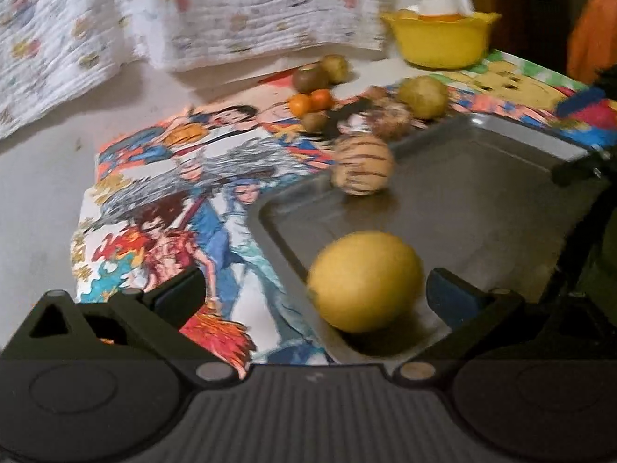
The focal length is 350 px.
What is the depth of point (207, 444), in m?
0.038
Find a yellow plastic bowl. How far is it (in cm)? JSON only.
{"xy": [433, 44], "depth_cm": 53.6}
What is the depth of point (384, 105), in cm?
36.2
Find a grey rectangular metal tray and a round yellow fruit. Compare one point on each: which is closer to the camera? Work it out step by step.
Grey rectangular metal tray: pixel (472, 196), depth ≈ 27.5 cm
Round yellow fruit: pixel (365, 278), depth ≈ 15.9 cm
Depths: 15.9 < 27.5
Closer: round yellow fruit
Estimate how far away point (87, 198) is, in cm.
34.4
